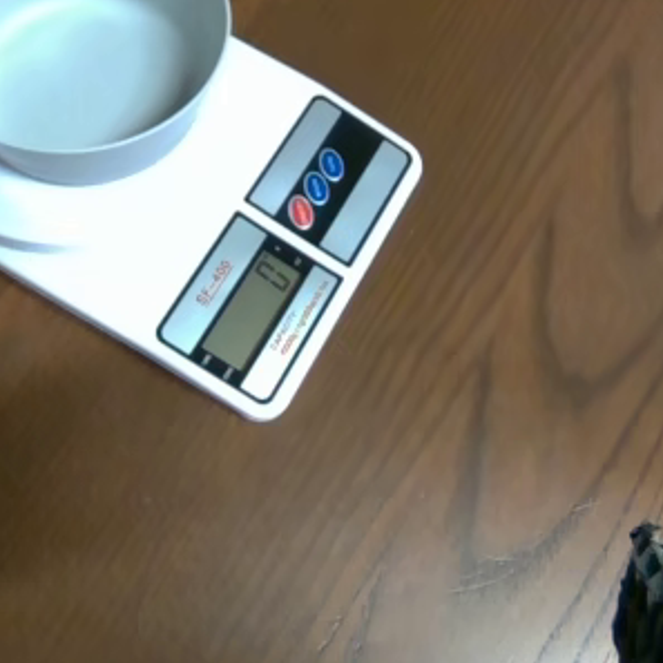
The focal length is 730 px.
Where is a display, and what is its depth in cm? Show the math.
Location: (248, 315)
Endpoints: (221, 358), (282, 262)
Apparent size = √((282 - 221)² + (358 - 262)²) = 114 px
True size ≈ 5.1 cm
Distance from the camera = focal length · true size / apparent size = 730 · 5.1 / 114 = 32.7 cm
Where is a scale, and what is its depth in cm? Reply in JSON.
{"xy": [204, 253], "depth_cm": 31.2}
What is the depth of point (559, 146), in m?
0.377
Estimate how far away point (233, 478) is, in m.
0.305
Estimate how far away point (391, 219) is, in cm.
33.7
